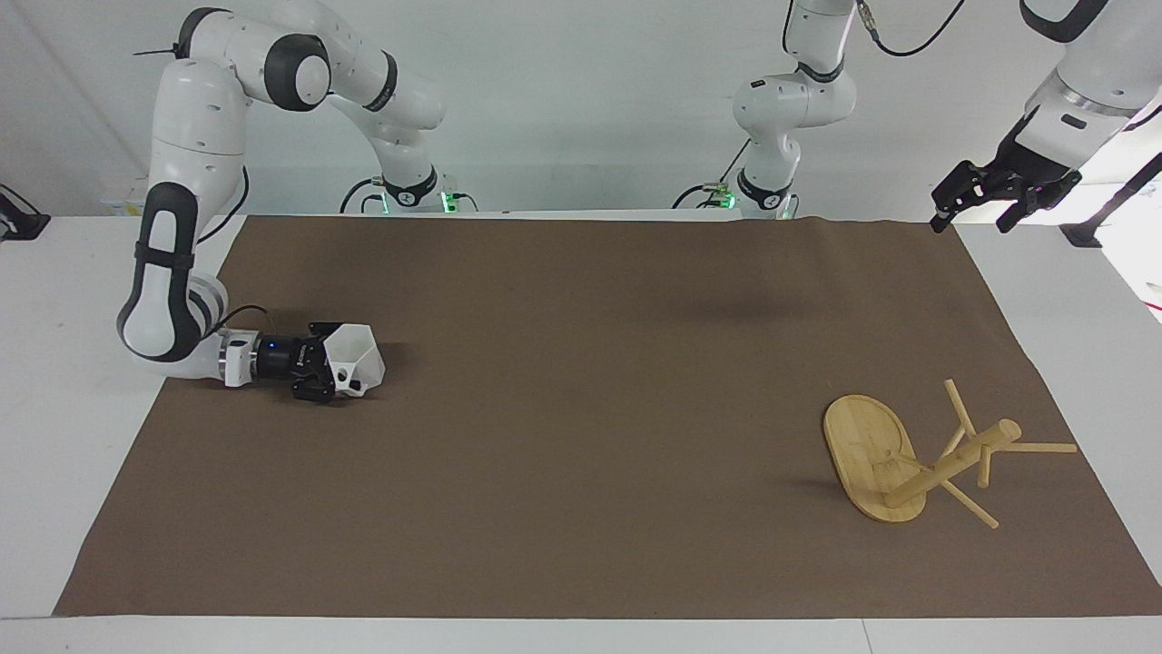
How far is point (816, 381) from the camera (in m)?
1.011
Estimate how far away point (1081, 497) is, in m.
0.906
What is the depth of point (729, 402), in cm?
98.9
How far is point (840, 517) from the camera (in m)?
0.870
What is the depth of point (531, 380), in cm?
100.4
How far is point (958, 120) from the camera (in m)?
1.777
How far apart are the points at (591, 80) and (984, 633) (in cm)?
152.7
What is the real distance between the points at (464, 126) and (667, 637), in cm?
151.4
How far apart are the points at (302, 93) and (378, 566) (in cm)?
69.0
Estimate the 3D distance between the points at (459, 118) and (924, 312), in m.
1.368
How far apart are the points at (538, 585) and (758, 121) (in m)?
0.941
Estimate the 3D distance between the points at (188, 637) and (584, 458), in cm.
60.0
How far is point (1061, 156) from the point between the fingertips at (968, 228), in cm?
20.1
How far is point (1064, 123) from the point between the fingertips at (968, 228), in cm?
20.7
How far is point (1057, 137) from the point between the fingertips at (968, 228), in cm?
20.7
